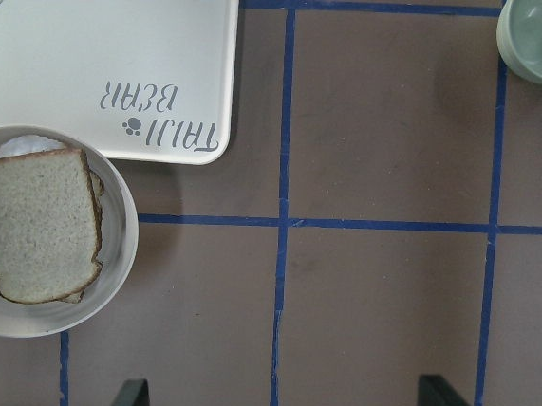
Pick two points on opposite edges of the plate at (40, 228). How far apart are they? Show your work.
Real size ~ 20.3 cm
Opposite edges: (40, 127), (40, 335)
Apparent size = 335 - 127 = 208 px
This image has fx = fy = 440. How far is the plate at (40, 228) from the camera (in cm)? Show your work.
Distance from the camera = focal length * real size / apparent size = 440 * 20.3 / 208 = 42.9 cm
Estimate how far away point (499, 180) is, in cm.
49.0
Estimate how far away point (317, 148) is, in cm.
48.7
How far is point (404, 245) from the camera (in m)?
0.496
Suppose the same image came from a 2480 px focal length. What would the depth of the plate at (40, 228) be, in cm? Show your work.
Distance from the camera = focal length * real size / apparent size = 2480 * 20.3 / 208 = 242.0 cm
